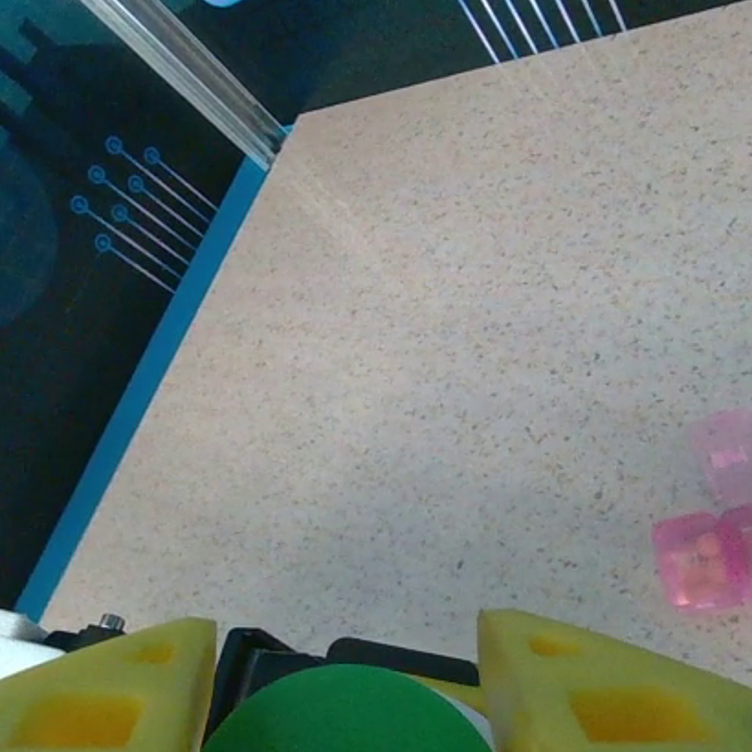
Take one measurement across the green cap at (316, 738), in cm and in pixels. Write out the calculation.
Real span ≈ 3.0 cm
Edges: (211, 738), (485, 738)
Span in the image = 485 - 211 = 274 px
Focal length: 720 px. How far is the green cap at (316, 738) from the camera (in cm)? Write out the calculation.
Depth = focal length × real span / span in the image = 720 × 3.0 / 274 = 7.9 cm
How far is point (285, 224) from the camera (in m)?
0.696
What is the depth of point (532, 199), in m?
0.503
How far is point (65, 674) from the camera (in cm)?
7.3
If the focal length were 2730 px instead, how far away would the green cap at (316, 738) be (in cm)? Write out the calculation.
Depth = focal length × real span / span in the image = 2730 × 3.0 / 274 = 29.9 cm
